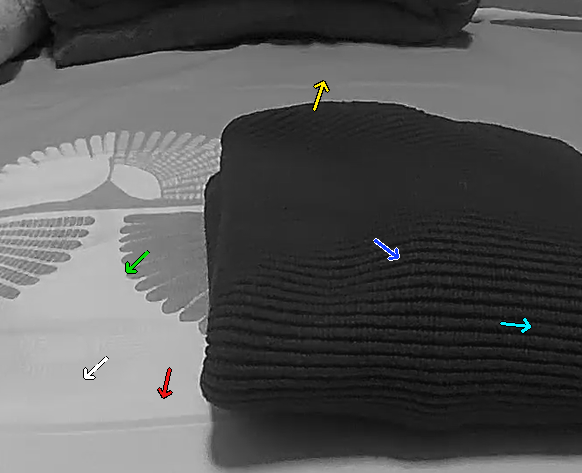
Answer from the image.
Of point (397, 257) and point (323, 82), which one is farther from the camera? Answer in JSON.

{"result": "point (323, 82)"}

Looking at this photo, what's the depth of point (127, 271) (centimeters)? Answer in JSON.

{"result_cm": 40.9}

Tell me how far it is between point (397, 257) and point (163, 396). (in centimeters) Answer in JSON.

{"result_cm": 13.6}

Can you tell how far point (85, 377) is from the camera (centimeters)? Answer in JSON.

{"result_cm": 32.9}

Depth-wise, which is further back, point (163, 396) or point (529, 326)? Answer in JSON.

{"result": "point (163, 396)"}

